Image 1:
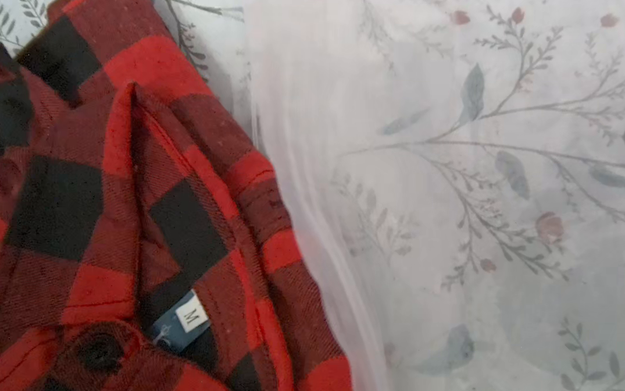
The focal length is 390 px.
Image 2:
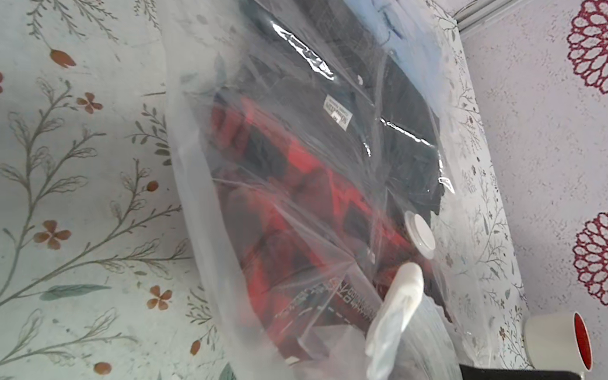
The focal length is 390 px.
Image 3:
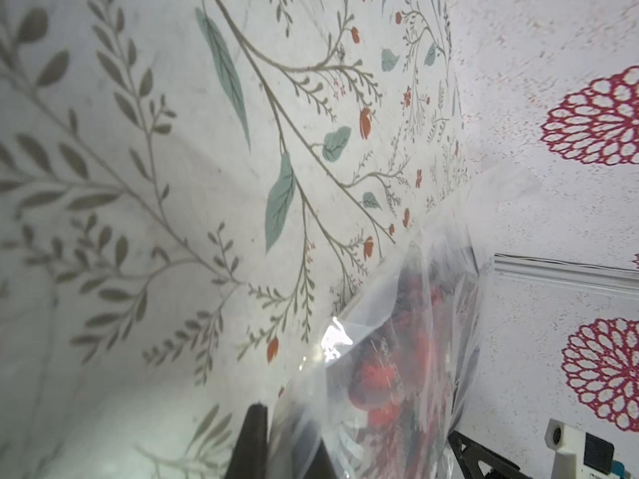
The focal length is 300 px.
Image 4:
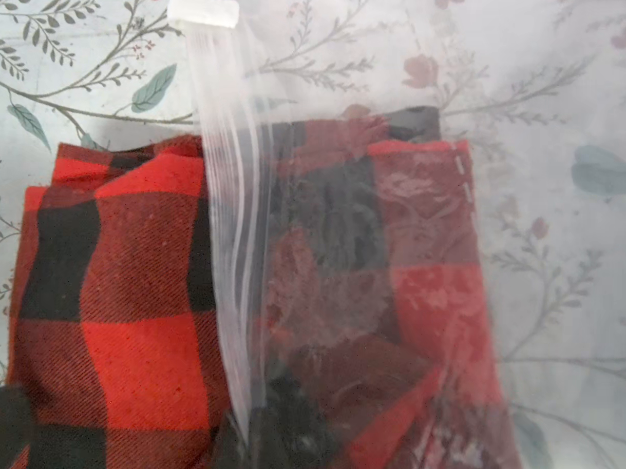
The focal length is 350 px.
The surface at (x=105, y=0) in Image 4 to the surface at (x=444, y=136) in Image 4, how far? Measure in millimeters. 193mm.
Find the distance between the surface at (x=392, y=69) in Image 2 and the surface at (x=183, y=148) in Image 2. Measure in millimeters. 278mm.
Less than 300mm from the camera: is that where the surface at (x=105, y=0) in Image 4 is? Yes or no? Yes.
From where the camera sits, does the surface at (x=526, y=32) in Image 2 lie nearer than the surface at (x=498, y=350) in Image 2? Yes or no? No.
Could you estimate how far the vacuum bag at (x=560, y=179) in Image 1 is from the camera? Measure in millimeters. 154mm.
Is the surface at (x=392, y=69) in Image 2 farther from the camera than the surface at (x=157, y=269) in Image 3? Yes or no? Yes.
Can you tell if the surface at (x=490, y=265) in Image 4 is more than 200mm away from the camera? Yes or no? No.
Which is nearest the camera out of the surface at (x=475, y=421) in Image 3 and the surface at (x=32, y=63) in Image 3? The surface at (x=32, y=63) in Image 3.
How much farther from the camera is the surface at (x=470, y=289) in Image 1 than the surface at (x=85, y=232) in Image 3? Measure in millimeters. 89mm.
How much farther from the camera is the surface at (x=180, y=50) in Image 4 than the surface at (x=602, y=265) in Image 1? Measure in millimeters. 31mm.
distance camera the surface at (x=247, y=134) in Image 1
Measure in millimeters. 208mm.
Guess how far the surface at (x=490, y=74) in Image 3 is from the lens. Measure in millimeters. 376mm.
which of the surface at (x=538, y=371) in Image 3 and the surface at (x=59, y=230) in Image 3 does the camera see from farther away The surface at (x=538, y=371) in Image 3.
